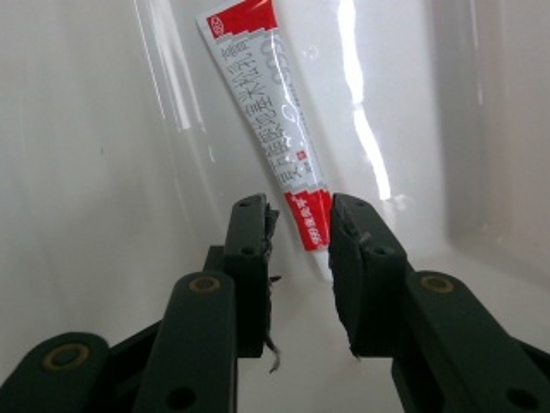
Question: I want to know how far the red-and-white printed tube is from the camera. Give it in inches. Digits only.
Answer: 7

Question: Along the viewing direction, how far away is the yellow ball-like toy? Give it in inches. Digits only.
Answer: Not in the image.

